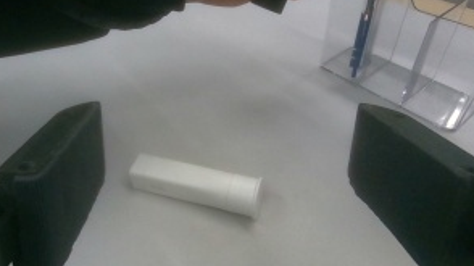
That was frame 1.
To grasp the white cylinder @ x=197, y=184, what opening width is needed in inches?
0.9 inches
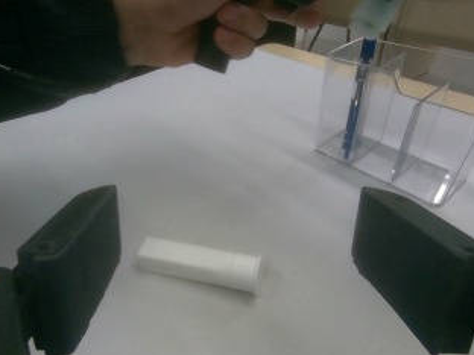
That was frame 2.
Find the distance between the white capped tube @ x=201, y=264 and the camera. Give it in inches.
8.9 inches
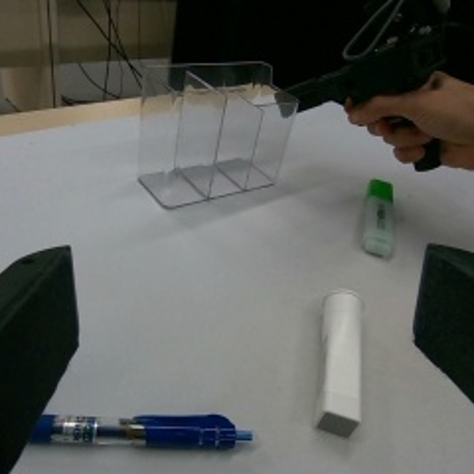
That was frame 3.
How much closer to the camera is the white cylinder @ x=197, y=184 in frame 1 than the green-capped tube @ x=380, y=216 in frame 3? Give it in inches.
6.2 inches
